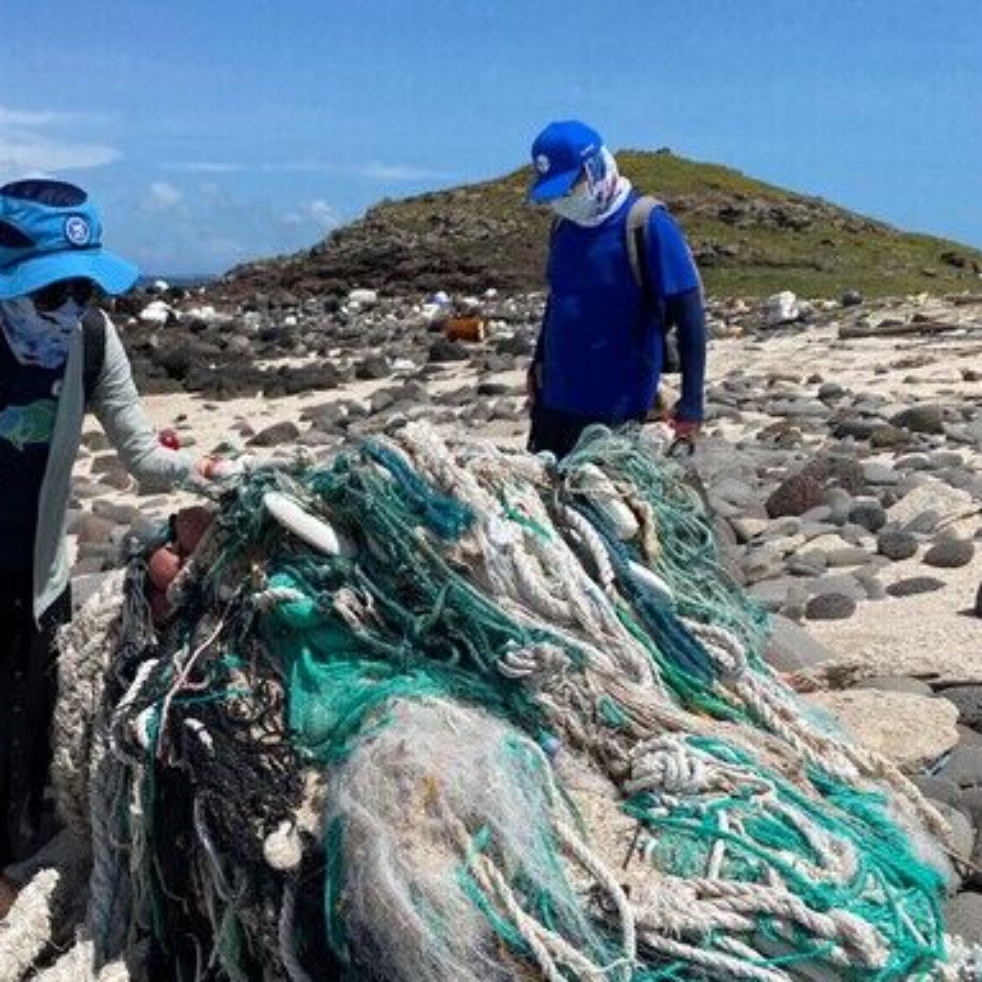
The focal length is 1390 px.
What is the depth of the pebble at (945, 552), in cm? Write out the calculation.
Endpoints: (926, 551), (973, 557)
True size ≈ 21.4 cm
Size in pixels = √((973 - 926)² + (557 - 551)²) = 47 px
Distance from the camera = focal length × true size / size in pixels = 1390 × 21.4 / 47 = 632.9 cm
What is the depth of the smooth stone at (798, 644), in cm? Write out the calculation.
Endpoints: (765, 652), (831, 652)
True size ≈ 22.8 cm
Size in pixels = 831 - 765 = 66 px
Distance from the camera = focal length × true size / size in pixels = 1390 × 22.8 / 66 = 480.2 cm
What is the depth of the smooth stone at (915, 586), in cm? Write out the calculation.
Endpoints: (886, 591), (943, 581)
True size ≈ 24.6 cm
Size in pixels = √((943 - 886)² + (591 - 581)²) = 58 px
Distance from the camera = focal length × true size / size in pixels = 1390 × 24.6 / 58 = 589.6 cm
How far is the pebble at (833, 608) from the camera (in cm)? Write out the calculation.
Endpoints: (805, 606), (856, 606)
True size ≈ 20.9 cm
Size in pixels = 856 - 805 = 51 px
Distance from the camera = focal length × true size / size in pixels = 1390 × 20.9 / 51 = 569.6 cm
